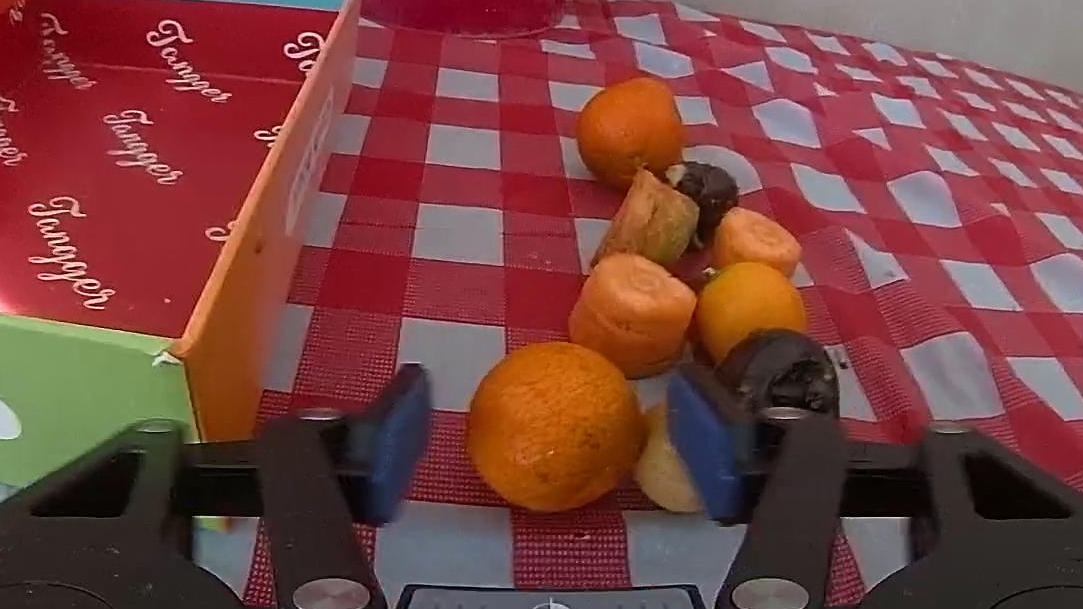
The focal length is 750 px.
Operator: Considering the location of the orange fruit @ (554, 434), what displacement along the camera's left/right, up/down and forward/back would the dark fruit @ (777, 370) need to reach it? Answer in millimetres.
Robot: Left: 55 millimeters; down: 6 millimeters; back: 26 millimeters
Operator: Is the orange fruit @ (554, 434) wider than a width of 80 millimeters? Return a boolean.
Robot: False
